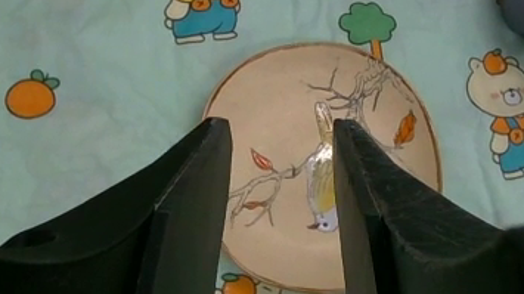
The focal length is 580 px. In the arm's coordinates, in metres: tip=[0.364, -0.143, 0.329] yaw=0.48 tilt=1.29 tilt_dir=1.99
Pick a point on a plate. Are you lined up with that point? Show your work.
Plate: pixel (282, 132)
Where the gripper would land, going straight down: (207, 245)
Error right in the picture ≈ 0.054 m
Error up in the picture ≈ 0.088 m
Picture right, in the arm's axes = (cos(yaw), sin(yaw)) = (cos(0.48), sin(0.48)) = (0.887, 0.462)
Picture up, in the arm's axes = (-sin(yaw), cos(yaw)) = (-0.462, 0.887)
Move = error right × picture right + error up × picture up = 0.054 × (0.887, 0.462) + 0.088 × (-0.462, 0.887) = (0.007, 0.103) m
Target = tip + move = (0.364, -0.143) + (0.007, 0.103) = (0.371, -0.040) m
Length of the move = √(0.007² + 0.103²) = 0.103 m
Lined up (within 0.02 m)? 0.103 ≥ 0.02, so no
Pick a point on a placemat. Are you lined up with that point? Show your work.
Placemat: pixel (61, 43)
Where the gripper would land, going straight down: (207, 245)
Error right in the picture ≈ -0.125 m
Error up in the picture ≈ 0.153 m
Picture right, in the arm's axes = (cos(yaw), sin(yaw)) = (cos(0.48), sin(0.48)) = (0.887, 0.462)
Picture up, in the arm's axes = (-sin(yaw), cos(yaw)) = (-0.462, 0.887)
Move = error right × picture right + error up × picture up = -0.125 × (0.887, 0.462) + 0.153 × (-0.462, 0.887) = (-0.182, 0.078) m
Target = tip + move = (0.364, -0.143) + (-0.182, 0.078) = (0.182, -0.065) m
Length of the move = √((-0.182)² + 0.078²) = 0.198 m
Lined up (within 0.02 m)? 0.198 ≥ 0.02, so no
